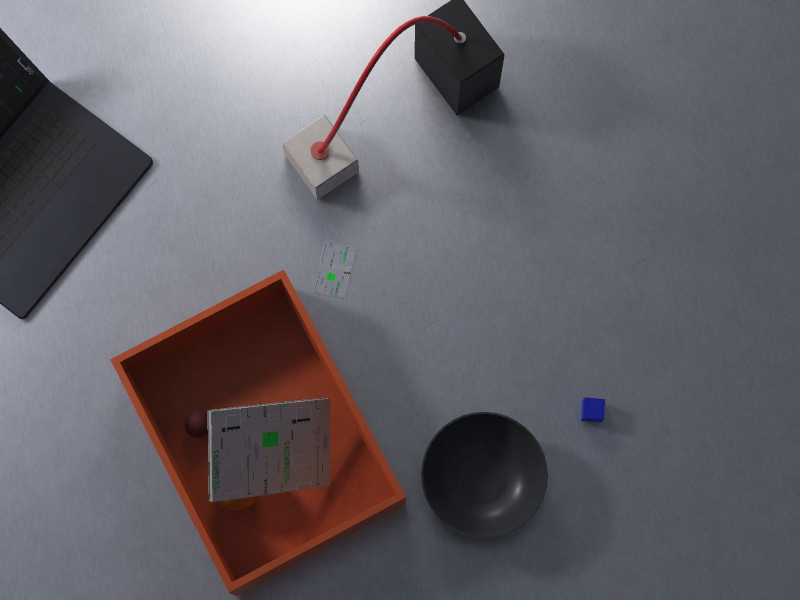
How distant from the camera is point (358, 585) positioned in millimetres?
2700

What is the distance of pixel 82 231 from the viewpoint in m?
2.81

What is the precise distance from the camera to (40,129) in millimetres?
2846

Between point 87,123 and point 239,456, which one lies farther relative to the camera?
point 87,123

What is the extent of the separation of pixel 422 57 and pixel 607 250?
435 millimetres

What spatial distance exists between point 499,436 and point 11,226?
85.9 cm

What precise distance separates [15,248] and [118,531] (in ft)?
1.60

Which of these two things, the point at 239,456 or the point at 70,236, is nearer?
the point at 239,456

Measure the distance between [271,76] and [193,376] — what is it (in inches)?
20.43

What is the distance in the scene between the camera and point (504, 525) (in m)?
2.69

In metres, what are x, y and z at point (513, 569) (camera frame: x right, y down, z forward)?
(0.177, 0.421, 2.705)

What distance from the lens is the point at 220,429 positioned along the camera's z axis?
2605 millimetres

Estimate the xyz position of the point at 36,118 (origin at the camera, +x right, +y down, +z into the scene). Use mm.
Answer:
(-598, -298, 2849)

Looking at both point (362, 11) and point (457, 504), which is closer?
point (457, 504)

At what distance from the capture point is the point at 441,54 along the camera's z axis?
271.7 cm

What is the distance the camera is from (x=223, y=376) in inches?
108.94

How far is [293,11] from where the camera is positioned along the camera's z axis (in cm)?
290.3
